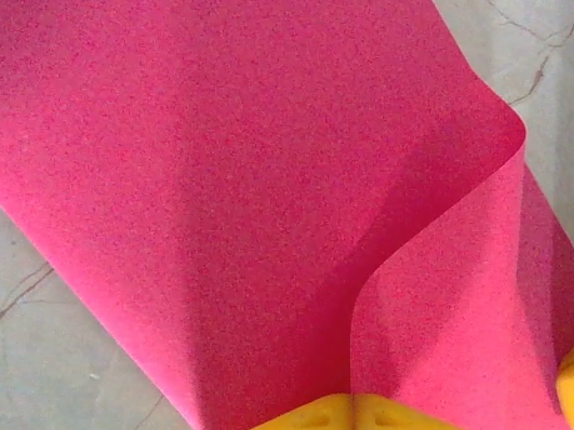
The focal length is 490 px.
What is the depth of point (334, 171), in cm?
9.7
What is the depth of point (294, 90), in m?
0.095
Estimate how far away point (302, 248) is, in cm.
9.3
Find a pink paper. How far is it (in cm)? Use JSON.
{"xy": [245, 138], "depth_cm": 9.0}
